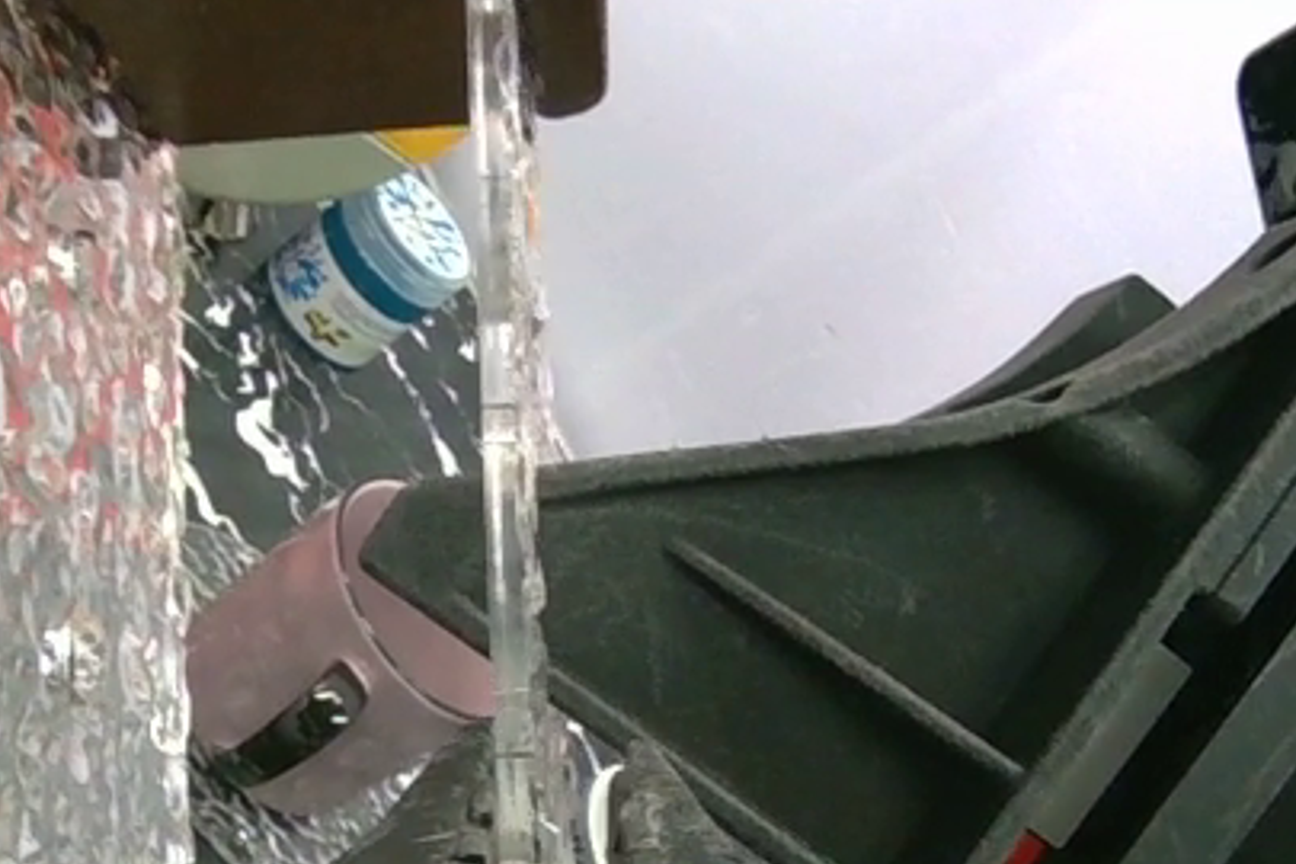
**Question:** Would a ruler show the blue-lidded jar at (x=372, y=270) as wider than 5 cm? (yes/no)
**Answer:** Yes.

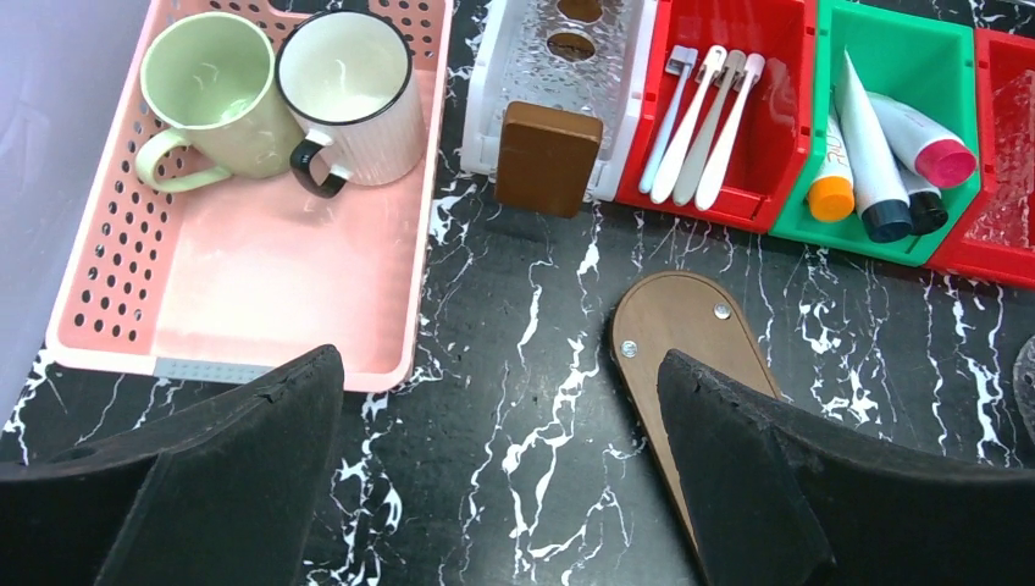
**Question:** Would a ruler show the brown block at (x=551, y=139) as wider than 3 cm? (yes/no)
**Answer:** Yes.

